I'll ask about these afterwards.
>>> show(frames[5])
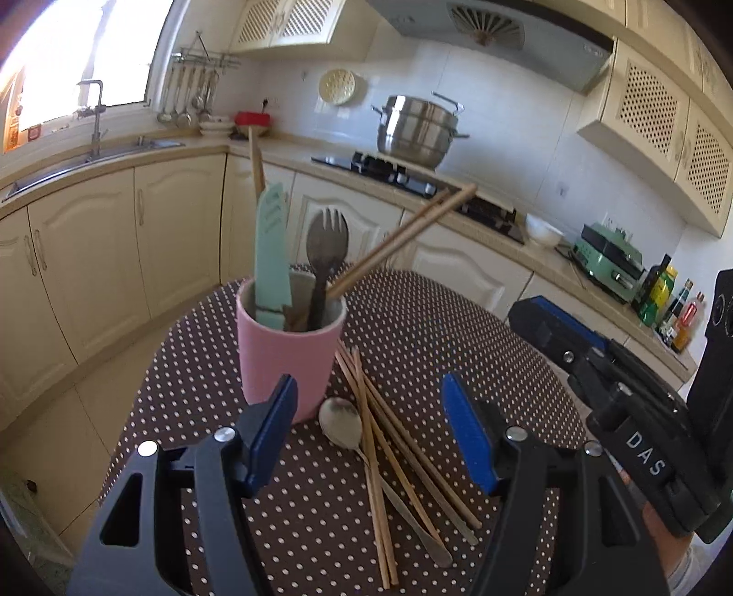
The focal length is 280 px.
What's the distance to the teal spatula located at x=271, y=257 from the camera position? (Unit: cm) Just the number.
20

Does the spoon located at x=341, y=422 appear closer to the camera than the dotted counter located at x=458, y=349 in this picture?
yes

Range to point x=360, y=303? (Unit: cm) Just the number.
41

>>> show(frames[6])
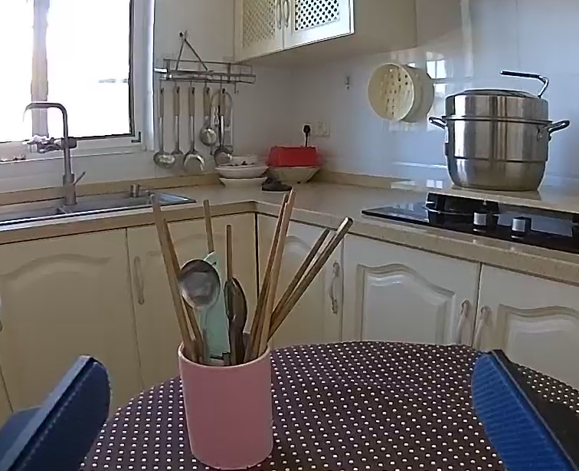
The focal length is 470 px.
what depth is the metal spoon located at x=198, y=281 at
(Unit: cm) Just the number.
42

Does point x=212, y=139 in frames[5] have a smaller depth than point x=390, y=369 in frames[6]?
no

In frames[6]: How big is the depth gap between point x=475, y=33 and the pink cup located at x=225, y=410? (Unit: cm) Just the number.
101

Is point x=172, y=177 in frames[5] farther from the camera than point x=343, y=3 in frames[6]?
no

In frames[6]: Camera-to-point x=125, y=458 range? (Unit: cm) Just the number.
40

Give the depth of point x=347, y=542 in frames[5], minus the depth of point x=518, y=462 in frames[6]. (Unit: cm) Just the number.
7

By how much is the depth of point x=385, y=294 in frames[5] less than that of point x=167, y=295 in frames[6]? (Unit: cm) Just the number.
91

